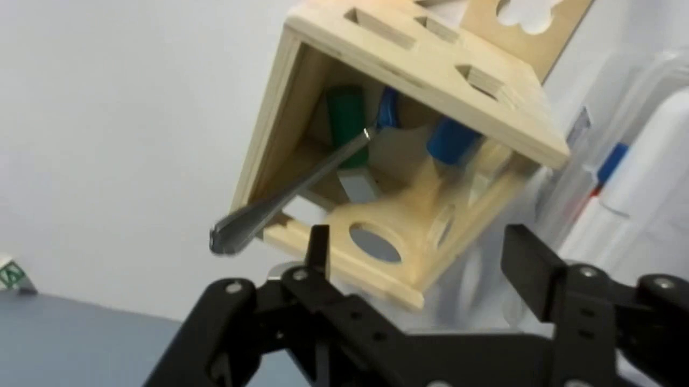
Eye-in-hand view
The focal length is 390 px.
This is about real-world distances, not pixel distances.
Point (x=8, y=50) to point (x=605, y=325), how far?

~464 millimetres

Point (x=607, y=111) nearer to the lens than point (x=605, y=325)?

nope

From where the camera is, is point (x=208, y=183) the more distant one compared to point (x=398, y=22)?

yep

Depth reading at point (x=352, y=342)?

~84 millimetres

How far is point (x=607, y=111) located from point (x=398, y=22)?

~148 millimetres

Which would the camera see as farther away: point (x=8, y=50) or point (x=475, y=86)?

point (x=8, y=50)

